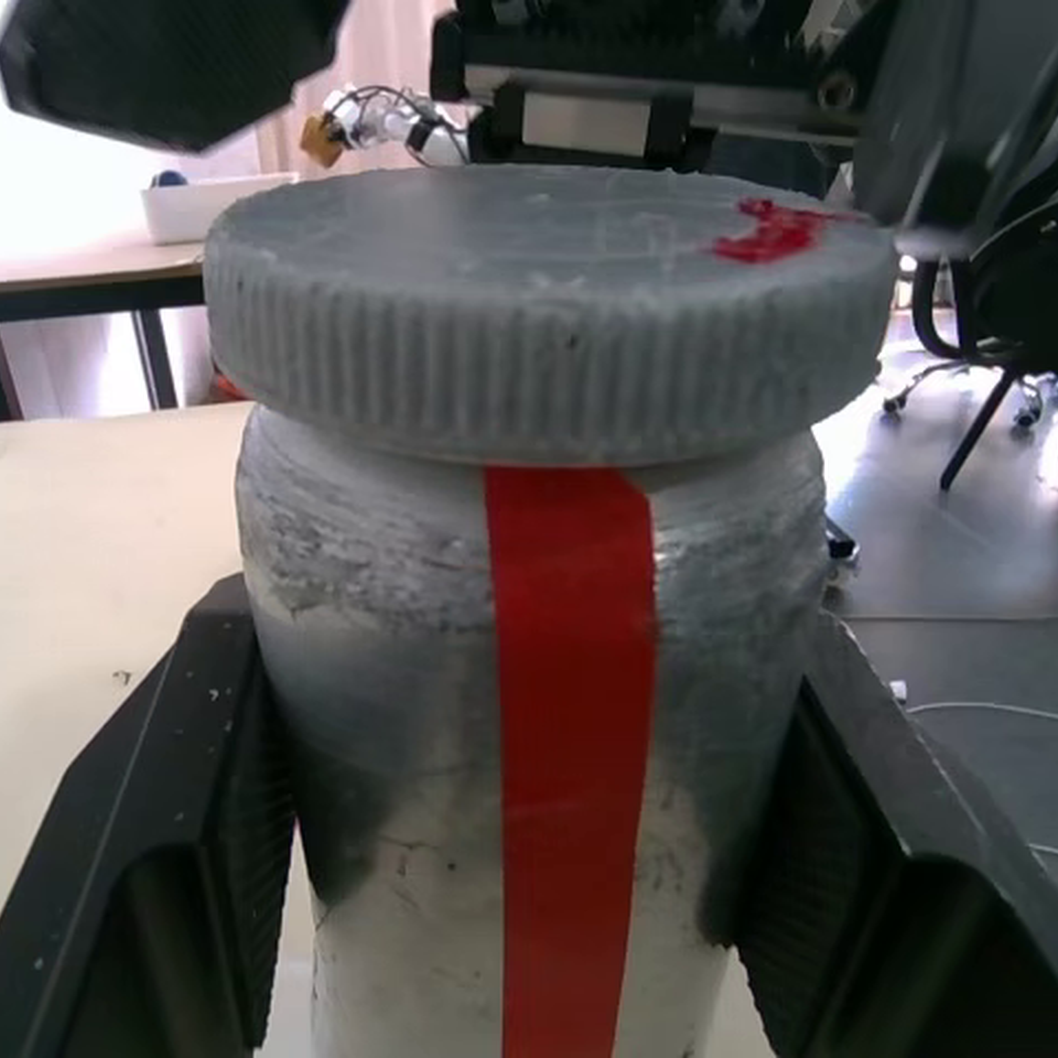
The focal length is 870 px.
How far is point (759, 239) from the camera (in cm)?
6.1
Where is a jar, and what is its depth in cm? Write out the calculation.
Location: (541, 726)
Endpoints: (254, 612), (812, 612)
Apparent size = 812 - 254 = 558 px
Real size ≈ 4.1 cm
Depth = focal length * real size / apparent size = 870 * 4.1 / 558 = 6.4 cm
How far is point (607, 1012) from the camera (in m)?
0.072
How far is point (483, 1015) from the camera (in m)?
0.072
